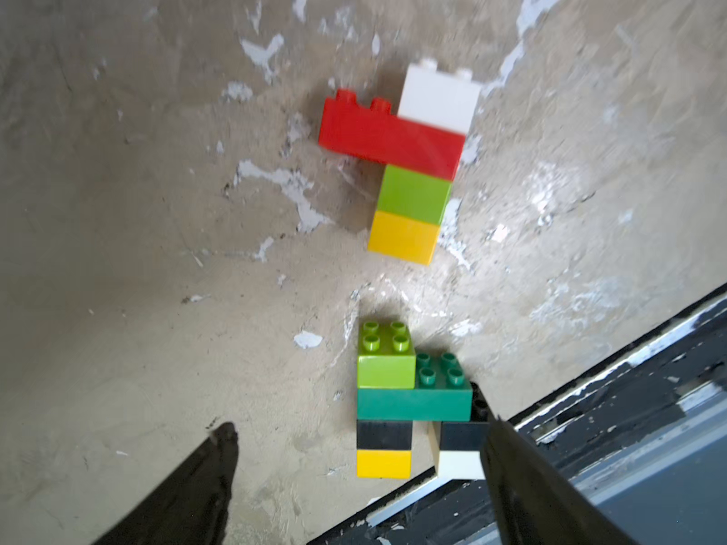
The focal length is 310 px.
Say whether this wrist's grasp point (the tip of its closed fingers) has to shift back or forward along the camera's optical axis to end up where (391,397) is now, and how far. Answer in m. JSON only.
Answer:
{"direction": "forward", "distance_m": 0.076}

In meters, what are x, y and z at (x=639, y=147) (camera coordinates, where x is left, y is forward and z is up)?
(-0.149, 0.161, 0.063)

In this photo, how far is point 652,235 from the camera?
0.570 feet

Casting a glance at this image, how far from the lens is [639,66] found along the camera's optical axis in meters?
0.151

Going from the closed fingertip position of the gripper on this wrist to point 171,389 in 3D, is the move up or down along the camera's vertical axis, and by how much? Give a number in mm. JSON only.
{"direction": "down", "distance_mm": 25}

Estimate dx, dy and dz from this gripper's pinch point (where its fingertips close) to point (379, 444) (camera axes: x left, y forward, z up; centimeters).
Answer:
(-0.8, 8.6, -4.6)

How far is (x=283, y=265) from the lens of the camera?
18.4cm

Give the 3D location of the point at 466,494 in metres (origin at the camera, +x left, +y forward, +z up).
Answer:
(-0.076, 0.227, -0.153)

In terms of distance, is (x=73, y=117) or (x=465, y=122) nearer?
(x=465, y=122)

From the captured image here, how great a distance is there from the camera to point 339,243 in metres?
0.180

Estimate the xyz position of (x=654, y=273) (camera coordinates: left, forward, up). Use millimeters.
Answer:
(-174, 180, 0)

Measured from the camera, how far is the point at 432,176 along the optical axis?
0.140 m

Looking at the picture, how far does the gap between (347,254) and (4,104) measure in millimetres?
197

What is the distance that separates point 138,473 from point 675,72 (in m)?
0.408

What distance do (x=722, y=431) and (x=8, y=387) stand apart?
19.01 inches

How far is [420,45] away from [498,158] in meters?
0.068

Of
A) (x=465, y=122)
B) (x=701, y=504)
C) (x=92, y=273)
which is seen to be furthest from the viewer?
(x=701, y=504)

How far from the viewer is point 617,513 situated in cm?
22.4

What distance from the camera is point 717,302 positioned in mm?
183

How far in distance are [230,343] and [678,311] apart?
0.281 m

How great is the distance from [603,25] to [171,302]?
0.275 m

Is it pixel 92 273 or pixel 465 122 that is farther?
pixel 92 273

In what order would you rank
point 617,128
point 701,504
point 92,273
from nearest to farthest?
point 617,128 → point 92,273 → point 701,504

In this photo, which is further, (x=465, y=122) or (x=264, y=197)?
(x=264, y=197)

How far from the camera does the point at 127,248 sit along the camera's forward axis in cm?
18.4

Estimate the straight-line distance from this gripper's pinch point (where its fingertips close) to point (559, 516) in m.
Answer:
0.051

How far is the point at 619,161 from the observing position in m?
0.163
